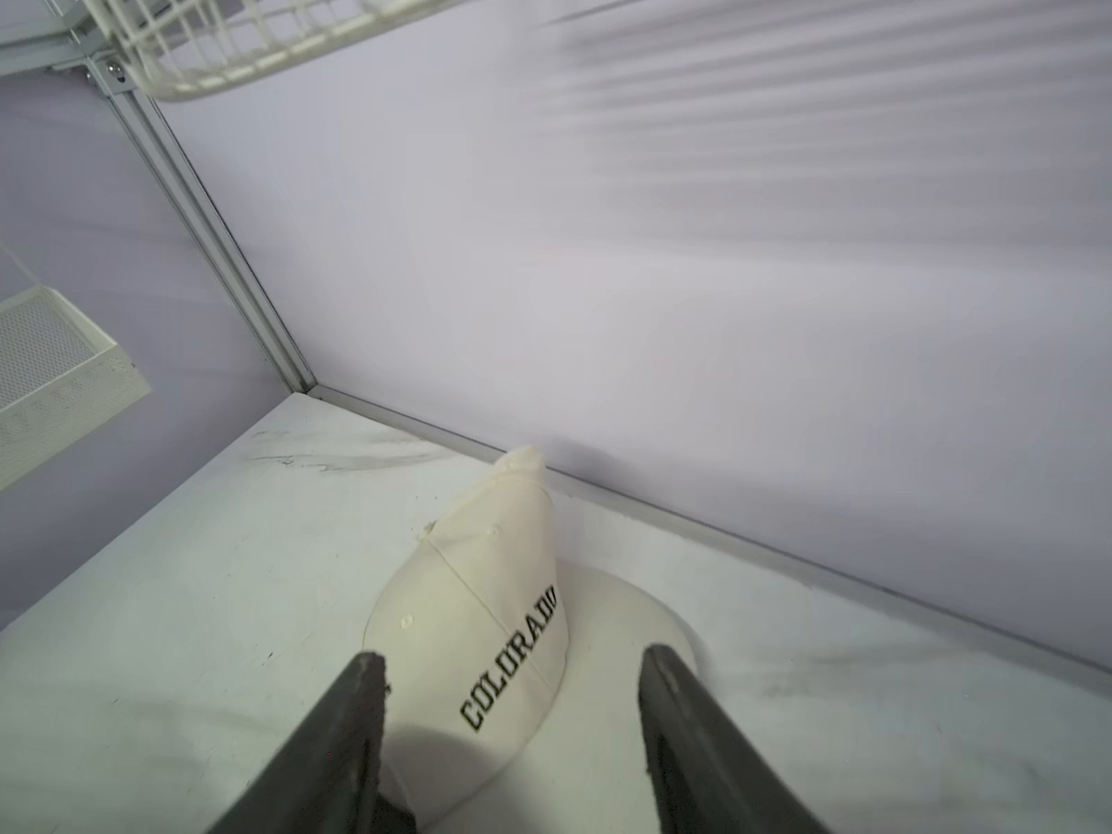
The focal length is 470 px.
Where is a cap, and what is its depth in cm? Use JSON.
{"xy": [510, 635], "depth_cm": 25.4}
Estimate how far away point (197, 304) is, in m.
0.58
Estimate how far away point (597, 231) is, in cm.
27.3
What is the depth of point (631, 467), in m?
0.38
